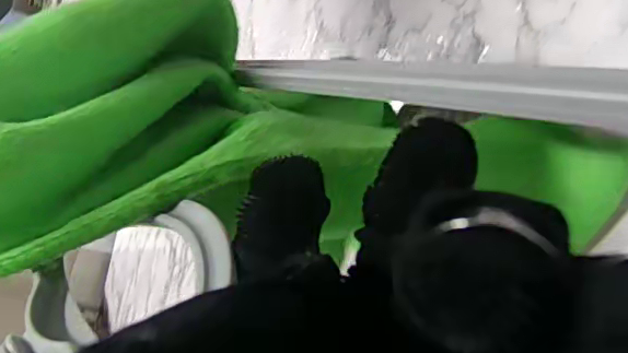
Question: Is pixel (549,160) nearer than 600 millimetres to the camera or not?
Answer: Yes.

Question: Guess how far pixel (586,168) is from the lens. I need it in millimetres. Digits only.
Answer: 235

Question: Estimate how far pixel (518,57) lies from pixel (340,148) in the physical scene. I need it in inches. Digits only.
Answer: 3.8

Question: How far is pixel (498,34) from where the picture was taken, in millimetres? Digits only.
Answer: 264

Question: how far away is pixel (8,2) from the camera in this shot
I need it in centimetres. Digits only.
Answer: 27.5

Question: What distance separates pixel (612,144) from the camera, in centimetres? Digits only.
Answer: 21.5

